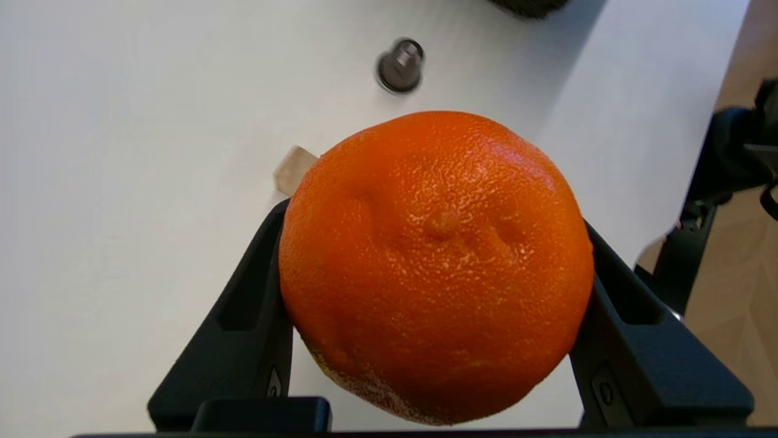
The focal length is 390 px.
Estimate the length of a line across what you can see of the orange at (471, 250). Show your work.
Actual size ≈ 6.1 cm
Opposite edges: (301, 336), (575, 199)
Apparent size = √((575 - 301)² + (336 - 199)²) = 306 px
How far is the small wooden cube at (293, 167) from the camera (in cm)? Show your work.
Actual size ≈ 3.0 cm
Opposite edges: (278, 190), (306, 150)
Apparent size = √((306 - 278)² + (190 - 150)²) = 49 px
Distance = focal length × actual size / apparent size = 390 × 3.0 / 49 = 23.9 cm
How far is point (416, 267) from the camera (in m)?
0.067
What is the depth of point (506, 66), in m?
0.322
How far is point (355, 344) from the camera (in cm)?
7.0
